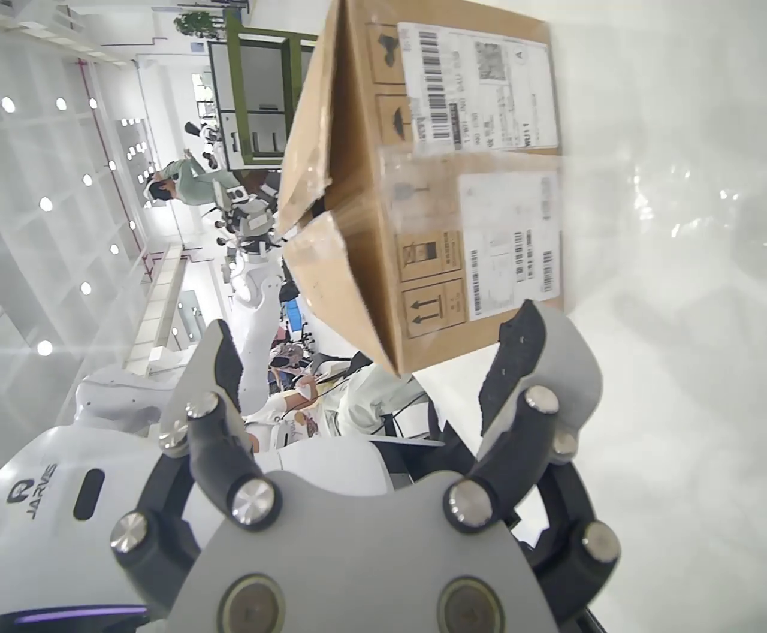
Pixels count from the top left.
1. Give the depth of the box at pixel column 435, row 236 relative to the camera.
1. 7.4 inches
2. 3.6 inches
1.
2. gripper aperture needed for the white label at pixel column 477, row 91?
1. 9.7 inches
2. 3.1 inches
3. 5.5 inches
2.
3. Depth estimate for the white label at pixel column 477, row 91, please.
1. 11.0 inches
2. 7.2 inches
2.
